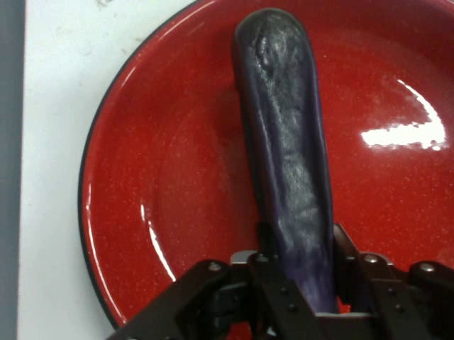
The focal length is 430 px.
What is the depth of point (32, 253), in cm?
26.0
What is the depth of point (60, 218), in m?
0.264
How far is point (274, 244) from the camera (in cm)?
16.1
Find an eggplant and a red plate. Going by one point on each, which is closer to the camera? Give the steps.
Eggplant: pixel (272, 52), depth ≈ 18.2 cm
Red plate: pixel (166, 200), depth ≈ 25.4 cm
Compare the depths: 18.2 < 25.4
Closer: eggplant
